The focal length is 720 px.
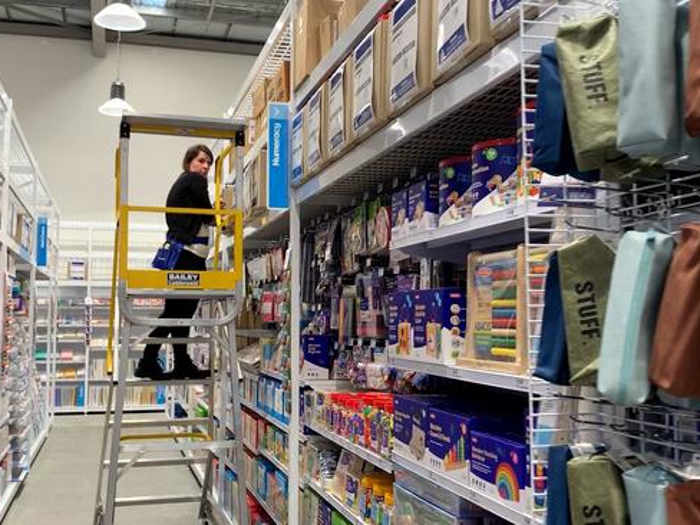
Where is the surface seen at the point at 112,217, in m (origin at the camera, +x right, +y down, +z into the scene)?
(-4.32, -0.82, 12.89)

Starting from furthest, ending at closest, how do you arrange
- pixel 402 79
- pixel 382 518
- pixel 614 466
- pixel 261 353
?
pixel 261 353 > pixel 382 518 > pixel 402 79 > pixel 614 466

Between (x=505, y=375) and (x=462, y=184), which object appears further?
(x=462, y=184)

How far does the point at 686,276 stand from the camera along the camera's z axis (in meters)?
1.07

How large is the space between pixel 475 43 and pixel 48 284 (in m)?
9.65

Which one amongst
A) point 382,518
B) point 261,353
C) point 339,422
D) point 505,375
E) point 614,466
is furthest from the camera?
point 261,353

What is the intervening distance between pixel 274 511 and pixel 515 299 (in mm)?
2811

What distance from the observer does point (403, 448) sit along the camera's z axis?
2.35 meters

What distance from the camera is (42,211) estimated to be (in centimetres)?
903

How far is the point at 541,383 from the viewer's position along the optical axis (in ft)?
5.23

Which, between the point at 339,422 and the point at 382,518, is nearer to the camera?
the point at 382,518

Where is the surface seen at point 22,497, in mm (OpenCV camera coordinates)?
(-2830, 2026, 6067)

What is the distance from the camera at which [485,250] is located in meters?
2.27

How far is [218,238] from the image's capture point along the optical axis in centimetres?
425

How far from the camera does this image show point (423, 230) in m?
2.34

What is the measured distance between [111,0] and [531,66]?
34.2ft

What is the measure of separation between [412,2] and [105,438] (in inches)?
109

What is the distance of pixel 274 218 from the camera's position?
4.09 m

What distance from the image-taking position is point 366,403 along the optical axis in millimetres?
2838

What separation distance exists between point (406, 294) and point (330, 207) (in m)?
1.65

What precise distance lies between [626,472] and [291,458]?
8.26 ft

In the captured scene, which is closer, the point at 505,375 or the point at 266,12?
the point at 505,375

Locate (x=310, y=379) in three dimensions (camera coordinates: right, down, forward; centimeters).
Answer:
(-20, 60, 365)
